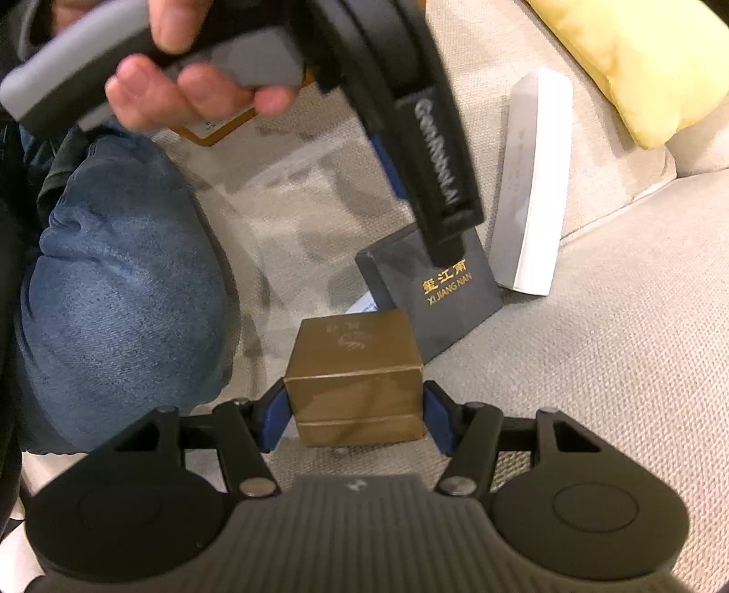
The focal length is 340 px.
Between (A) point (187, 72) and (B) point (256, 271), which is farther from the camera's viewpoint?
(B) point (256, 271)

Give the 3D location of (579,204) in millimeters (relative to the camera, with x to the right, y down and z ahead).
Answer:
(177, -94, 236)

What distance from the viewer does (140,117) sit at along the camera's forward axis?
85mm

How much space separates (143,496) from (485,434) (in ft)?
0.26

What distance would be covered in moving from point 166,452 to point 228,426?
0.02m

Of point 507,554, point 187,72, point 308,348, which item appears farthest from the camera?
point 308,348

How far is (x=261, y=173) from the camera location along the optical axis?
246 millimetres

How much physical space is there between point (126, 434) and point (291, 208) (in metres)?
0.22

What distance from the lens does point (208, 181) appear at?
0.25m

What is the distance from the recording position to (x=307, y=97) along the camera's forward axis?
234 millimetres

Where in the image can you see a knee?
[115,274]

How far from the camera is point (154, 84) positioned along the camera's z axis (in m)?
0.08

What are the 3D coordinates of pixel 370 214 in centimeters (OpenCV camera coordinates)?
(0.0, -7.6, 24.7)

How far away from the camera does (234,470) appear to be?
0.06 meters

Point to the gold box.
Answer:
[355,387]

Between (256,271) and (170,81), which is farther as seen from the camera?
(256,271)

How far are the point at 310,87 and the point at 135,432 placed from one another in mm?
274

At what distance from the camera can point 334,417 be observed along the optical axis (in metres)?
0.13

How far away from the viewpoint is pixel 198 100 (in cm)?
9.0
